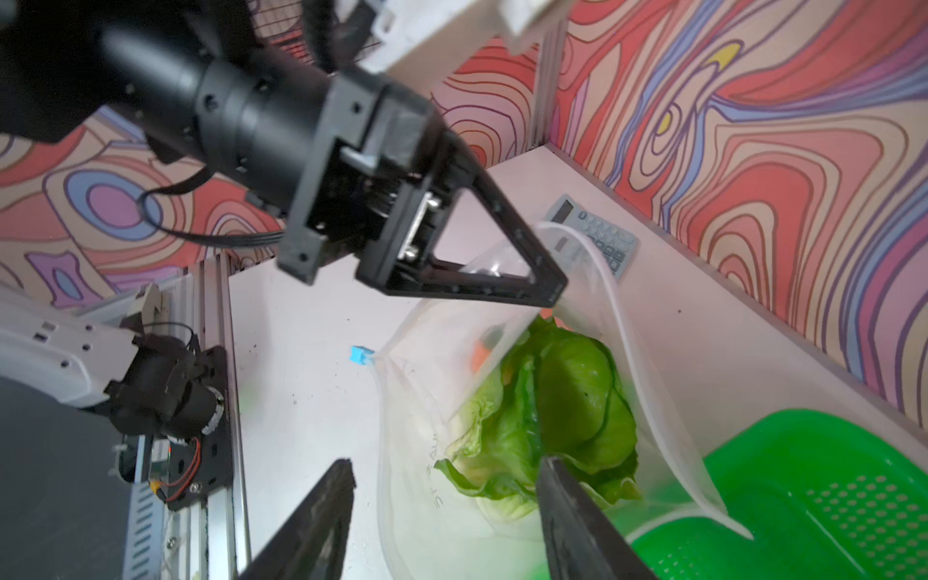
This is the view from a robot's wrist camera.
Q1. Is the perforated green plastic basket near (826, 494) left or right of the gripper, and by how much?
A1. right 0.37 m

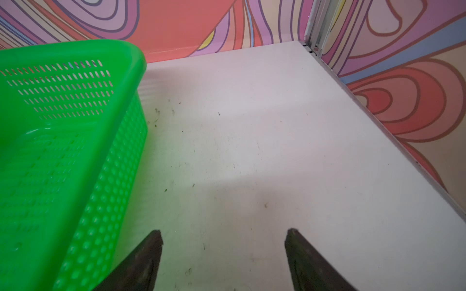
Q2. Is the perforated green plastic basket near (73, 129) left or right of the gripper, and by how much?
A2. left 0.22 m

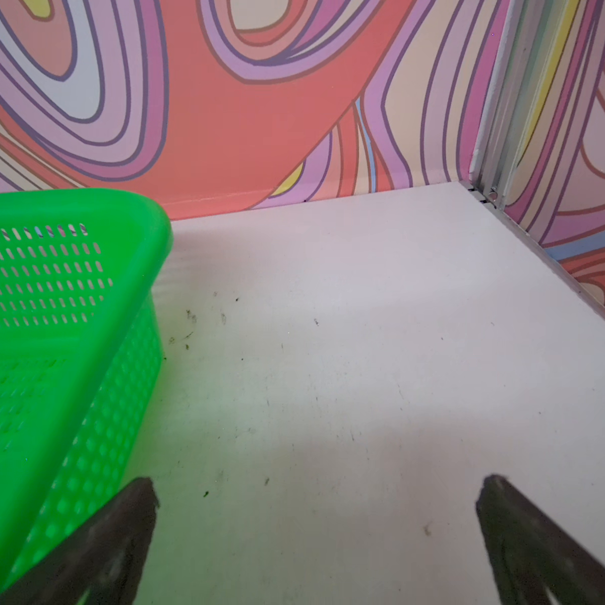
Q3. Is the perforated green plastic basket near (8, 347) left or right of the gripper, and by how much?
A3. left 0.22 m

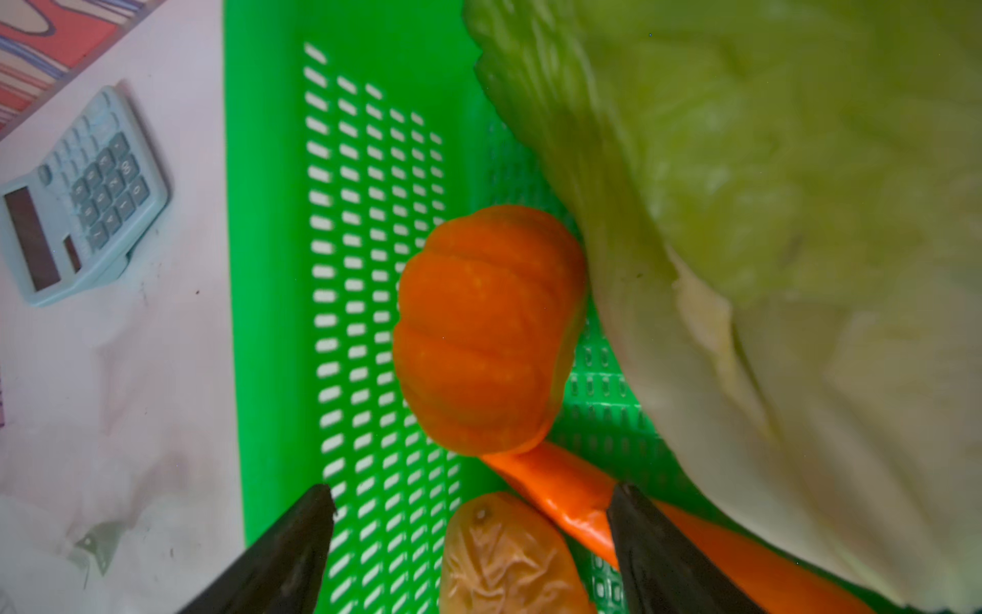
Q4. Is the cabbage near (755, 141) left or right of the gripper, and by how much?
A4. right 0.04 m

